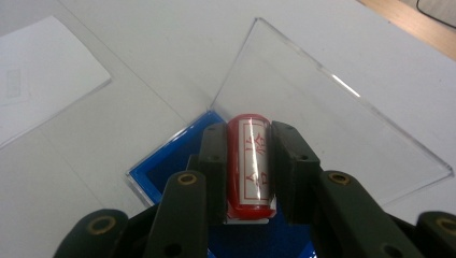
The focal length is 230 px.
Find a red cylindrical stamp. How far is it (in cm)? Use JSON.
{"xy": [251, 195], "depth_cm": 8.3}
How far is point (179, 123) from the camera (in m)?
0.209
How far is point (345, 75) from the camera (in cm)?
26.2
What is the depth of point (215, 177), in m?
0.075
